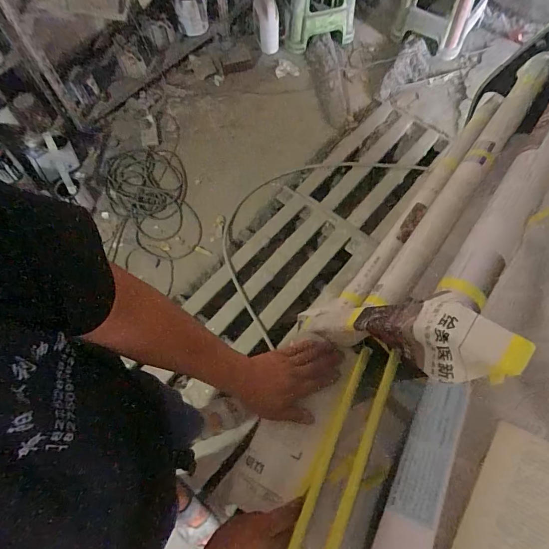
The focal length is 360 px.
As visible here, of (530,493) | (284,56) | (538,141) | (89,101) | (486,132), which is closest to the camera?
(530,493)

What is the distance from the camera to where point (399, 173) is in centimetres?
173.5

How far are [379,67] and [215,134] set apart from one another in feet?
3.354

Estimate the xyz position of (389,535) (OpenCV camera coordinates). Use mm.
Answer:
(89, 202, 283)

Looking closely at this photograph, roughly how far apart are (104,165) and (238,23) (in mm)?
1124

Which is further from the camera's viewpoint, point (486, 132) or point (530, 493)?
point (486, 132)

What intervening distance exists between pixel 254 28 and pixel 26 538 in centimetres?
236.3

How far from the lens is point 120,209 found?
1.671 m

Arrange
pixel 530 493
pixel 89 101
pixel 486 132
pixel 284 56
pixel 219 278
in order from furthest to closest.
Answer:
1. pixel 284 56
2. pixel 89 101
3. pixel 219 278
4. pixel 486 132
5. pixel 530 493

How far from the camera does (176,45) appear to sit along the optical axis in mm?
1906

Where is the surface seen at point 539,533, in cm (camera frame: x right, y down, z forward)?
(21.5, 21.0, 29.6)

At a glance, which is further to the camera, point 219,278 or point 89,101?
point 89,101

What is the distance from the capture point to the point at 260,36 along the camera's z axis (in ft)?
6.841

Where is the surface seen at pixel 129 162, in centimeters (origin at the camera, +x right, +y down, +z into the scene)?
(-70.0, -53.6, 175.4)

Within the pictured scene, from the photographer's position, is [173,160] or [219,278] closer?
[219,278]

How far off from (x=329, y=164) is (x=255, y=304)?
2.500 feet

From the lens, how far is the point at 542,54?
795 mm

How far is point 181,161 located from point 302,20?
3.249ft

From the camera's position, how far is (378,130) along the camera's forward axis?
6.056 feet

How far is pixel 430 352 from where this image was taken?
0.341 metres

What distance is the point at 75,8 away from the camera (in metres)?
1.304

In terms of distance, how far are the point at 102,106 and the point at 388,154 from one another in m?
1.403

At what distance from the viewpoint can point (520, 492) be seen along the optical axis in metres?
0.315
